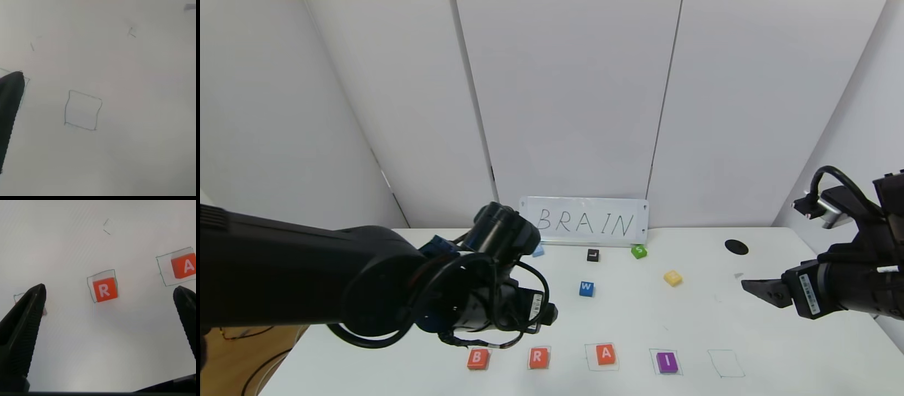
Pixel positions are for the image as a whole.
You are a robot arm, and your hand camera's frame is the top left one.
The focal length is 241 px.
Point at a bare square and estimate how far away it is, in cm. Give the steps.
Location: (83, 110)
Edge pixels: (65, 106), (97, 114)
Span in pixels = √((97 − 65)² + (114 − 106)²) = 33 px
Actual span ≈ 4.8 cm
Distance from the camera = focal length × actual span / span in pixels = 241 × 4.8 / 33 = 35.1 cm
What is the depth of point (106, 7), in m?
0.359
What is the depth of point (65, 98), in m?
0.347
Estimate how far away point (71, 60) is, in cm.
35.0
